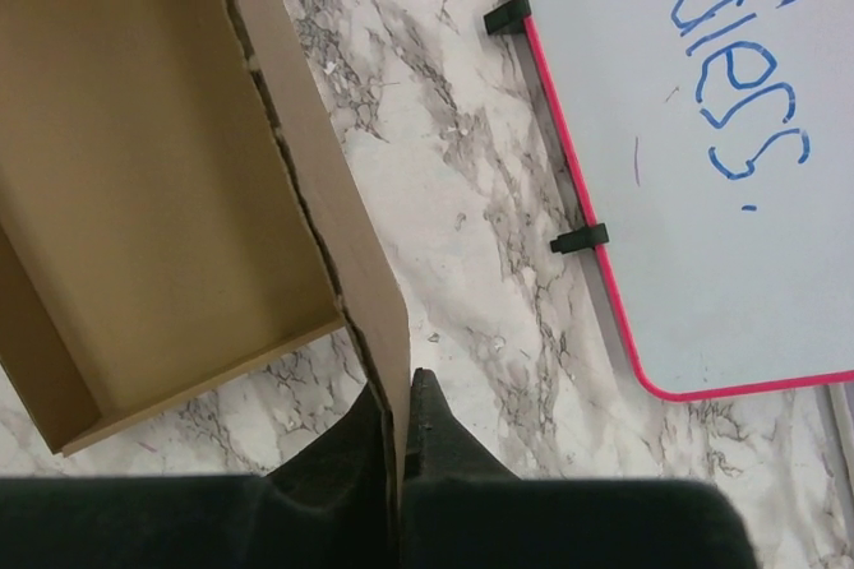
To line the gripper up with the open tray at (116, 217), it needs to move 17.7 cm left.
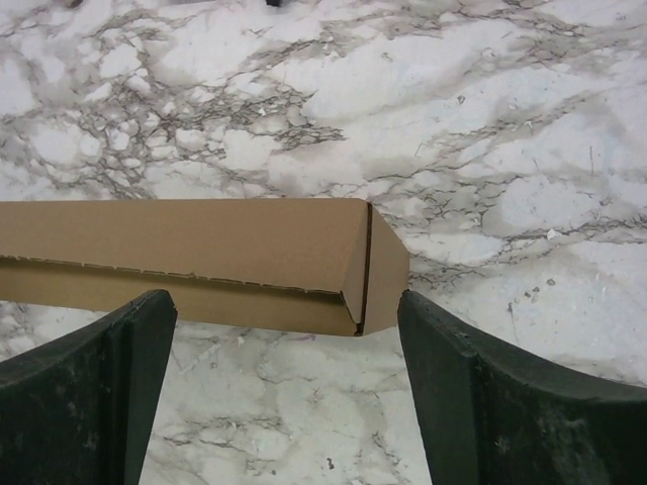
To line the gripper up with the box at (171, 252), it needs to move 5.5 cm left.
